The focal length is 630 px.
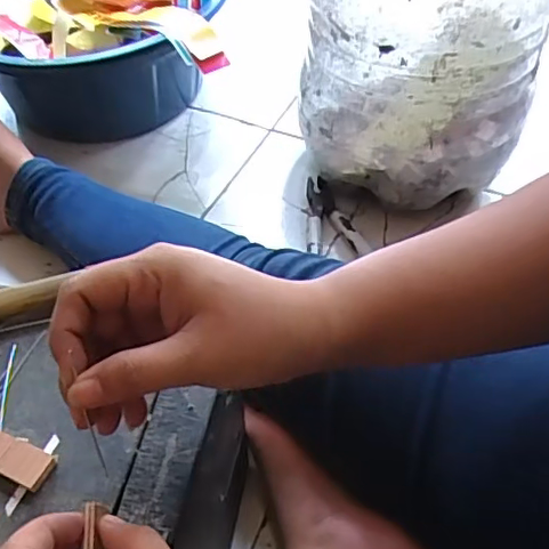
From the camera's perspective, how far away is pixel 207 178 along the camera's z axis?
77.8cm

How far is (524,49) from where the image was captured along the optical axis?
0.597 meters

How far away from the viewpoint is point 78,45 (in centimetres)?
85.8

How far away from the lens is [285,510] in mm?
460

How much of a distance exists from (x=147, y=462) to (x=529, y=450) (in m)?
0.249

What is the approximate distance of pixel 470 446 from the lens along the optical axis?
0.419m

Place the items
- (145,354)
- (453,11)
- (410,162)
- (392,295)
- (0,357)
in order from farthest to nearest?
(410,162), (453,11), (0,357), (392,295), (145,354)

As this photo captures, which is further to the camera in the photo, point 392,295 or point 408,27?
point 408,27

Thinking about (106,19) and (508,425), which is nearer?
(508,425)

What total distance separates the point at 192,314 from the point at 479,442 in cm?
25.3

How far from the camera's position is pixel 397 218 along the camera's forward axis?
0.723 metres

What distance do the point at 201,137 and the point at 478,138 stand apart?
346 millimetres

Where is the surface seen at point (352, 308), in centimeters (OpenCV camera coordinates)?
(3.3, 1.5, 27.7)

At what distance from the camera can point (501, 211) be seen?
316 millimetres

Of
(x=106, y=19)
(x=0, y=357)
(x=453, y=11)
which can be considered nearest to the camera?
(x=0, y=357)

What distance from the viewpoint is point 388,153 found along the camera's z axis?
25.73 inches

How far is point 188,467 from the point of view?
315 millimetres

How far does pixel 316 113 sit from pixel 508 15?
0.200 m

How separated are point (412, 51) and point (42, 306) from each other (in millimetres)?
387

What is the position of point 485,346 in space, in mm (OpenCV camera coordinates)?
(104, 36, 318)

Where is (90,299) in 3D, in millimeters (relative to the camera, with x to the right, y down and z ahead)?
(-75, 10, 255)

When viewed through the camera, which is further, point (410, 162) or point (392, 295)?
point (410, 162)

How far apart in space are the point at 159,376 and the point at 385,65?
0.438 metres
